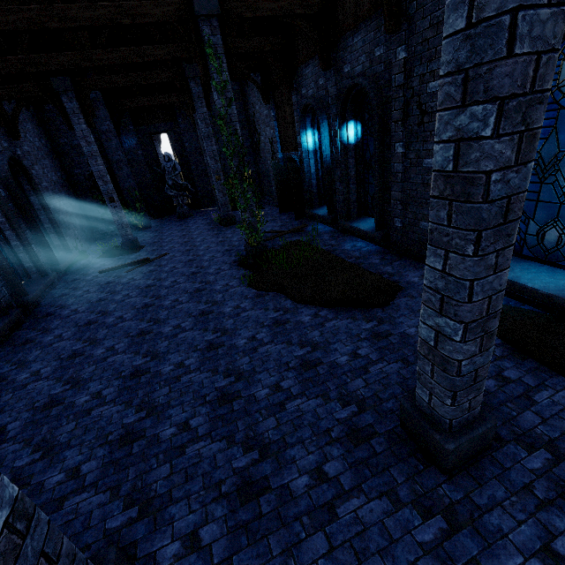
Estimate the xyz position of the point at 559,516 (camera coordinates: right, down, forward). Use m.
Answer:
(2.63, 2.22, 2.68)

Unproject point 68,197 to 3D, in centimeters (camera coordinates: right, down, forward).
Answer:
(-1147, -456, 1513)

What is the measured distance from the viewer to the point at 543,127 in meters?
4.77

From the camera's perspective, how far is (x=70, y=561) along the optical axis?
217cm

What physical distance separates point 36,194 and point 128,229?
350cm

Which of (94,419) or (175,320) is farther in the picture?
(175,320)

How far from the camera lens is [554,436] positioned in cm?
331

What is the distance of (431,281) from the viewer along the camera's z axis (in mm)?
2568

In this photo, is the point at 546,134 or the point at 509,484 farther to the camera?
the point at 546,134

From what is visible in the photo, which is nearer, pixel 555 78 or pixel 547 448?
pixel 547 448

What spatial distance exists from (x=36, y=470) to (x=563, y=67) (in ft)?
32.2

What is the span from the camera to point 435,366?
283cm

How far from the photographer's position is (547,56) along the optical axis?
65.2 inches

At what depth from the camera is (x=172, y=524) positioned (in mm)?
3135

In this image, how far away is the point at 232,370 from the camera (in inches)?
204

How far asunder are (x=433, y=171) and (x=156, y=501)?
456cm

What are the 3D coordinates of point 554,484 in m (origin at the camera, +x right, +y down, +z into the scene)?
(2.80, 2.08, 2.91)

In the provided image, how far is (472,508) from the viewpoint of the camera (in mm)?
2842

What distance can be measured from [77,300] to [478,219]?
11.0 meters

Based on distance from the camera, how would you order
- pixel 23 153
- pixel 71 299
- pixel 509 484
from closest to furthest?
pixel 509 484 < pixel 71 299 < pixel 23 153

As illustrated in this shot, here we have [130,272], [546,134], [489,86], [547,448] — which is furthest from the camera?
[130,272]

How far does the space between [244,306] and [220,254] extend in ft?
14.9

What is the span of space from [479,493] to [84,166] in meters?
20.4
